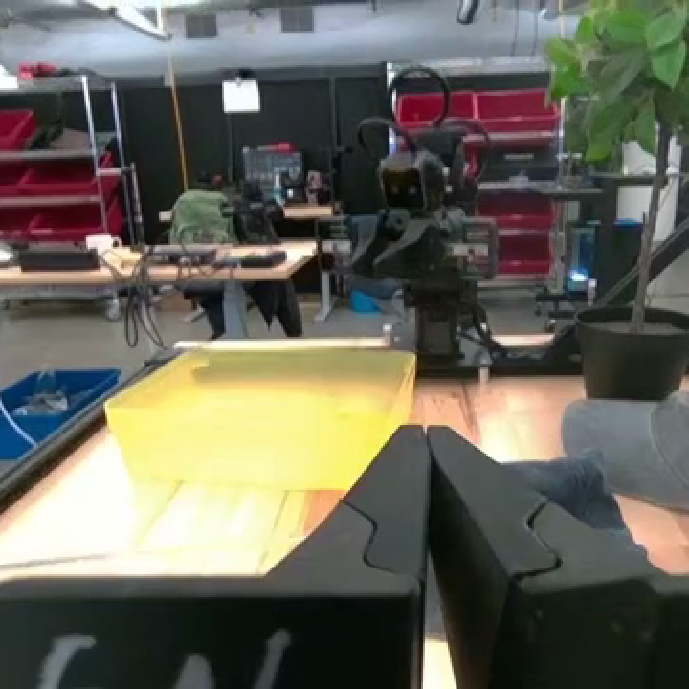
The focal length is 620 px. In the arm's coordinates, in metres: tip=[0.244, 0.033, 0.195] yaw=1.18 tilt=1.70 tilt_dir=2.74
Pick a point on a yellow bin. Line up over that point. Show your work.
Yellow bin: at (263, 414)
Going straight down, the gripper lands: below the picture
Offset right in the picture: about -0.104 m
Offset up in the picture: about 0.390 m
Picture right, in the arm's axes = (cos(yaw), sin(yaw)) = (cos(1.18), sin(1.18)) = (0.381, 0.925)
Picture up, in the arm's axes = (-sin(yaw), cos(yaw)) = (-0.925, 0.381)
Move = offset right * picture right + offset up * picture up = -0.104 * (0.381, 0.925) + 0.390 * (-0.925, 0.381) = (-0.400, 0.052) m
Goal = tip + move = (0.244, 0.033) + (-0.400, 0.052) = (-0.156, 0.085) m
Distance to move = sqrt((-0.400)^2 + 0.052^2) = 0.403 m
Lined up already (within 0.02 m)? 0.403 >= 0.02, so no
